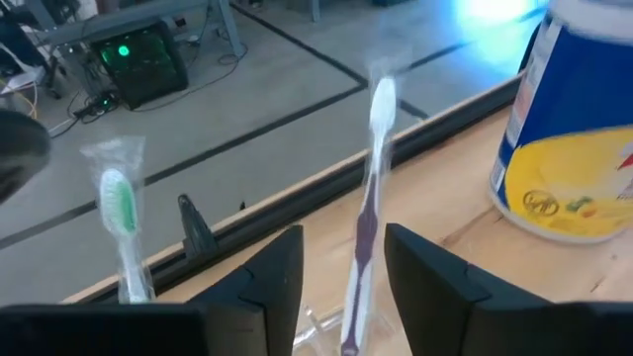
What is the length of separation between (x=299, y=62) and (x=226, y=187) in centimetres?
144.7

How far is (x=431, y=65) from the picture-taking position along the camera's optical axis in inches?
92.50

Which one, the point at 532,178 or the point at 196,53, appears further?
the point at 196,53

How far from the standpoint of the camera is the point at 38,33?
2.406m

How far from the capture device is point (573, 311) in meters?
0.038

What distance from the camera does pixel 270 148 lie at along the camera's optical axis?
1892 mm

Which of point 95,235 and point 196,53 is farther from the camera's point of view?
point 196,53

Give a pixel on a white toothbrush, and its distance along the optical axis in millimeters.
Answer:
(374, 169), 177 millimeters

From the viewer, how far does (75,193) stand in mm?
1855

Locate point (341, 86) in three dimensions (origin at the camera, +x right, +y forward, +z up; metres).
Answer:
(0.167, 2.309, 0.681)

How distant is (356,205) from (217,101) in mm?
2316

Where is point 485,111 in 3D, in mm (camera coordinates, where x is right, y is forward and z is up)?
(201, 384, 84)

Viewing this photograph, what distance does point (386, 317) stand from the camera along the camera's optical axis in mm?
236

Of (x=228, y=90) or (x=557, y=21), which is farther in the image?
(x=228, y=90)

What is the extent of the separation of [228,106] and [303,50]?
95.8cm

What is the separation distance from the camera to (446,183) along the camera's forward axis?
1.056 ft

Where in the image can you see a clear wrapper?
(118, 214)

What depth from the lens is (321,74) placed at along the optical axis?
97.62 inches

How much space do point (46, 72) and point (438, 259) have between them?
384.9cm
